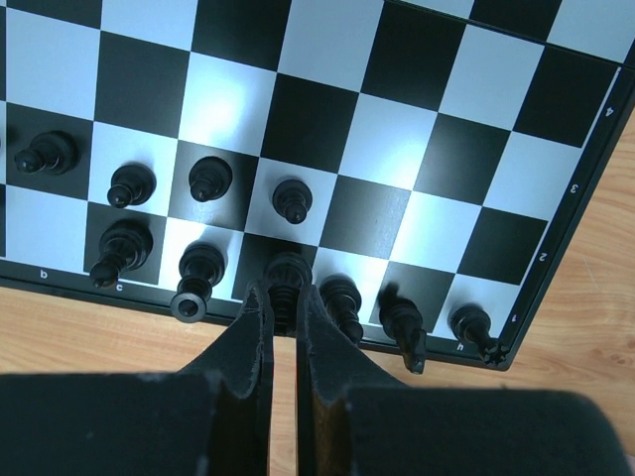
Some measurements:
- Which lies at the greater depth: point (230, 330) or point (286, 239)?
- Between point (230, 330) and point (286, 239), the one lying at greater depth is point (286, 239).
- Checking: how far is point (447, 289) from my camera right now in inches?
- The image puts point (447, 289) at a depth of 7.7 in.
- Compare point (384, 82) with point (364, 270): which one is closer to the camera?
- Of point (364, 270) and point (384, 82), the one nearer the lens is point (384, 82).
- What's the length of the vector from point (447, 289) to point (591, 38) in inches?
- Point (591, 38) lies at a distance from point (447, 289) of about 4.4 in.
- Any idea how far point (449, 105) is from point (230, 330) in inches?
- As the crow flies, point (449, 105) to point (230, 330) is 4.8 in.
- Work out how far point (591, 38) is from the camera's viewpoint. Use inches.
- The camera sees point (591, 38) at a depth of 6.5 in.
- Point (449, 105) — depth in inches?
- In camera coordinates, point (449, 105) has a depth of 6.6 in.
